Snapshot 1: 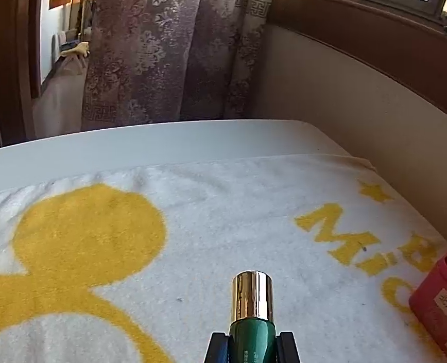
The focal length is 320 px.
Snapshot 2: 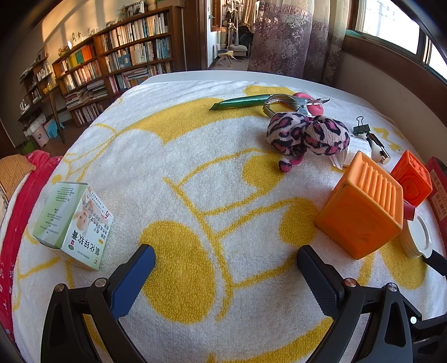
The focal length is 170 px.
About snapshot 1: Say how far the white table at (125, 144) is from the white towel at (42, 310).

about 27.6cm

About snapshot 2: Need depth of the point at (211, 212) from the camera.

about 13.0cm

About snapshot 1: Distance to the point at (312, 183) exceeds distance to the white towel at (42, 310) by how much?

about 19.9cm

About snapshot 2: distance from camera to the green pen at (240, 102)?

about 22.3cm

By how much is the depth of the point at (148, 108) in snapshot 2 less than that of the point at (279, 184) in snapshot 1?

14.2cm

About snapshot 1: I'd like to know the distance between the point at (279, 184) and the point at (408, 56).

about 31.4cm

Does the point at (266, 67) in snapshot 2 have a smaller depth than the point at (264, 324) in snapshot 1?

no

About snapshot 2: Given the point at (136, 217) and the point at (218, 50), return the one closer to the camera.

the point at (136, 217)

